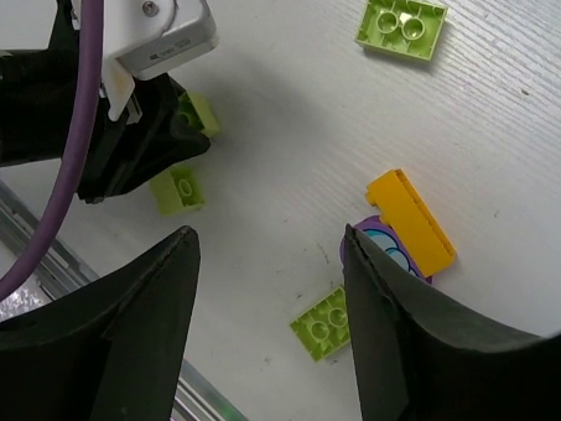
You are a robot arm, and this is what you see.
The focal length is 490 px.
Is the distance from the camera to pixel <263, 281> greater than the distance to pixel <95, 43>? Write 1 for yes and 0 for no.
1
How far is pixel <409, 259> from me, looking through this camera in centimeters?
28.3 cm
How far is pixel <462, 112> from where the picture was taken in centimeters?
29.2 cm
How far does pixel <117, 386> lie from the point of view of this shot in centimeters?
8.3 cm
